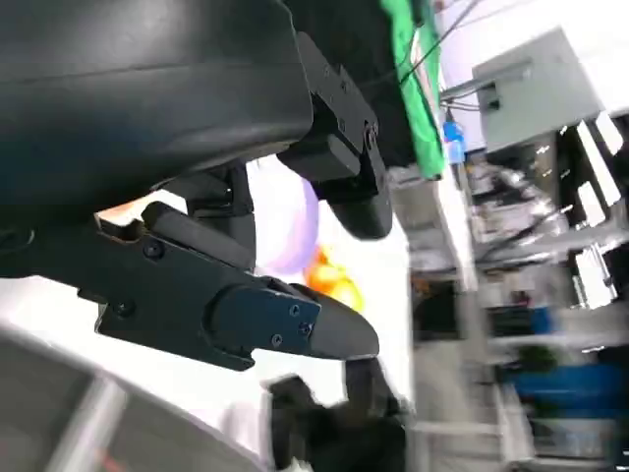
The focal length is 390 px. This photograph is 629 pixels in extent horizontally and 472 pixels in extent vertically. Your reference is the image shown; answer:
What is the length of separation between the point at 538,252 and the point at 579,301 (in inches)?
99.36

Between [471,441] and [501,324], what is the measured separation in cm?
187.9

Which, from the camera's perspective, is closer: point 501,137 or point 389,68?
point 389,68

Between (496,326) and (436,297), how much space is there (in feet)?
7.62

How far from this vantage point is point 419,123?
965 mm

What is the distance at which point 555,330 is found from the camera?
13.818 ft

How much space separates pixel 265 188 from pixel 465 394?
415.8cm

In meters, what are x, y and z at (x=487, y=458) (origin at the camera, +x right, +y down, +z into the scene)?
(1.273, 1.681, 2.897)

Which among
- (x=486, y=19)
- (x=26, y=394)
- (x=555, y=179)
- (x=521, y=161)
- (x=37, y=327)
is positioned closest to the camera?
(x=37, y=327)

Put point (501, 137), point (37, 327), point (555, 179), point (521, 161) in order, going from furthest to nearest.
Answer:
point (555, 179) > point (521, 161) > point (501, 137) > point (37, 327)

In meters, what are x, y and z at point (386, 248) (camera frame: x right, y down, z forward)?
(0.132, 0.021, 0.768)

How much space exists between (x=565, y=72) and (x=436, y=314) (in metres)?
1.65

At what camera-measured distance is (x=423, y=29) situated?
111.2 cm

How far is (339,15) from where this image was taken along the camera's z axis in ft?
2.59

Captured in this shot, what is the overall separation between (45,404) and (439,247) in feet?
7.21

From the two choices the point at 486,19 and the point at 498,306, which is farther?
the point at 498,306

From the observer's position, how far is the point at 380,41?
824mm

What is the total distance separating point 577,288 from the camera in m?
4.17

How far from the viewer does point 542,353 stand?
4.22 m

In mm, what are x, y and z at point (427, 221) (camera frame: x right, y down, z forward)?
(411, -61, 1487)

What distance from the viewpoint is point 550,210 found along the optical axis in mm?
2147

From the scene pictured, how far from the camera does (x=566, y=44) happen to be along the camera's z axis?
140.2 cm

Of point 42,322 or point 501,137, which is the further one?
point 501,137
